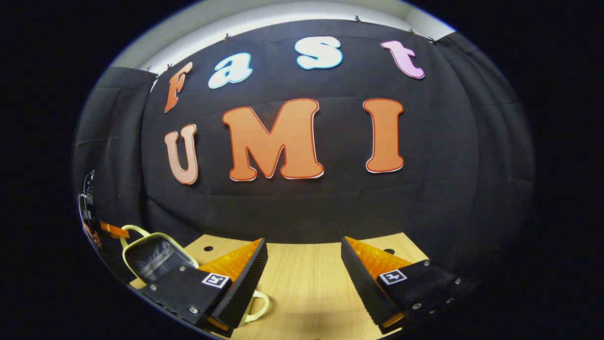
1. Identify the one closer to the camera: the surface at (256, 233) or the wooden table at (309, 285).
The wooden table at (309, 285).
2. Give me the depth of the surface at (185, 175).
578 millimetres.
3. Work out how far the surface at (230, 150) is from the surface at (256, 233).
421 millimetres.
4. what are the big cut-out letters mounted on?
a black curtain
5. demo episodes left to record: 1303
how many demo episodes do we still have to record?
There are 1303 demo episodes left to record.
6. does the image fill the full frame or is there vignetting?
It doesn't fill the frame; the fisheye circle leaves the left and right sides black.
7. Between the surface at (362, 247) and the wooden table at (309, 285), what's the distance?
445 millimetres.
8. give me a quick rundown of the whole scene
Fisheye view of a light wood tabletop with two gripper fingers, orange on top with black sides, reaching in from the bottom. A pale yellow-green container with a dark interior sits at the left. Behind the table, cut-out letters spell "Fast UMI" on a dark backdrop.
